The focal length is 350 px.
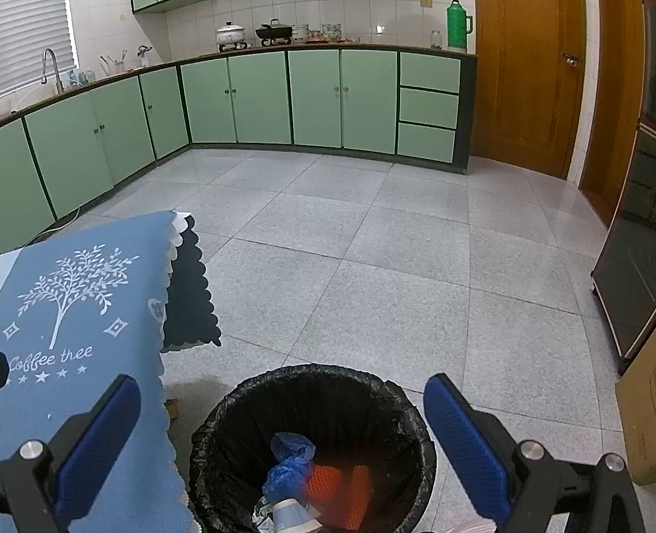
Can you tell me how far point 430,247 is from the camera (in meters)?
1.386

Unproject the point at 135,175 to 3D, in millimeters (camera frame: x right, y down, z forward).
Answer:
(-1343, -668, 2114)

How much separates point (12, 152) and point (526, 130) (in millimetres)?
3328

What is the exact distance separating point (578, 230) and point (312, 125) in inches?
71.00

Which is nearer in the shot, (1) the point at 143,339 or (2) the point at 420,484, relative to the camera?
(1) the point at 143,339

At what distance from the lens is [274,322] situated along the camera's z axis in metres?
1.037

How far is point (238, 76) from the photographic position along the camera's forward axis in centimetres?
211.9

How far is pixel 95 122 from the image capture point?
1.640 m

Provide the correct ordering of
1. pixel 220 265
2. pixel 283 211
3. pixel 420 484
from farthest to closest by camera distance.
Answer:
pixel 283 211 → pixel 220 265 → pixel 420 484

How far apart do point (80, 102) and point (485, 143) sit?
278.8 centimetres

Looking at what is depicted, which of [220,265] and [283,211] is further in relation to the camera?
[283,211]

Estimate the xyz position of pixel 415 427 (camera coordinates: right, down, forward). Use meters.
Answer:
(0.133, 0.230, 0.452)

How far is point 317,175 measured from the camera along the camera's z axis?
200.4cm

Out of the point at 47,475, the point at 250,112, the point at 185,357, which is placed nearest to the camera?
the point at 47,475

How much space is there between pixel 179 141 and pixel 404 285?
2198 mm

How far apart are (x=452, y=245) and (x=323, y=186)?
2.611ft

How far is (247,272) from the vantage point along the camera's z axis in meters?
1.243

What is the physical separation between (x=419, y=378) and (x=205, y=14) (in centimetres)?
320.9

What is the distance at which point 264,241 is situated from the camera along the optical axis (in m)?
1.412

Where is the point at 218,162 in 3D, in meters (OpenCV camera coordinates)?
(-0.763, -0.751, 2.281)

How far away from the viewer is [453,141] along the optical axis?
1948 mm

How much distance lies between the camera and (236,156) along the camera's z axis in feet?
7.750

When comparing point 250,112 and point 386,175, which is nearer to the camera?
point 386,175
